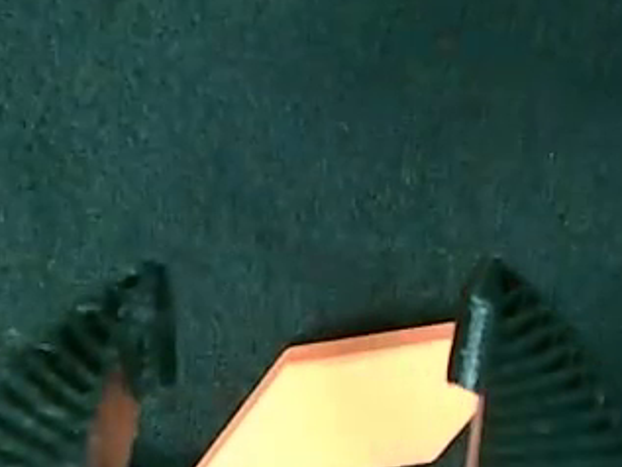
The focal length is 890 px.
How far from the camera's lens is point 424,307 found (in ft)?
0.567

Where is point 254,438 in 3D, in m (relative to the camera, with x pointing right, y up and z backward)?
(-0.011, -0.039, -0.174)

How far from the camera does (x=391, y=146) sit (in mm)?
163

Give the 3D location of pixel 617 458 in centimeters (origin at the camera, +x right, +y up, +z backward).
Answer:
(3.1, -2.3, -9.7)

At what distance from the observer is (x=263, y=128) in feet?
0.530

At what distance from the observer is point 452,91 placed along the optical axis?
160mm

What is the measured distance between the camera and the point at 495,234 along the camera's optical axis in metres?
0.169

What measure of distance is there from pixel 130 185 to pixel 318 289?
4.1 cm

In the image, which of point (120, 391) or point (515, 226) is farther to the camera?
point (515, 226)

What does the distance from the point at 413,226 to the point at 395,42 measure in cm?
3.4

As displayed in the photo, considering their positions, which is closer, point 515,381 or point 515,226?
point 515,381

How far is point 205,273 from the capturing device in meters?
0.170

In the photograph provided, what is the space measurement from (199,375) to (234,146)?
0.154ft

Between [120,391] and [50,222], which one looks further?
[50,222]

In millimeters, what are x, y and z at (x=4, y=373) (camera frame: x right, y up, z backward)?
(-36, -16, -103)

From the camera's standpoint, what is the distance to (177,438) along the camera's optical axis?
0.180 meters

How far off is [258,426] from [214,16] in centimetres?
7.8

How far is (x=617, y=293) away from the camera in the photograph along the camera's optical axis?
0.173 meters

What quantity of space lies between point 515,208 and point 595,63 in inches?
1.15

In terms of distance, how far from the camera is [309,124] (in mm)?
161

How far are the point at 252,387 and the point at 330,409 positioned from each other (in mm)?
17
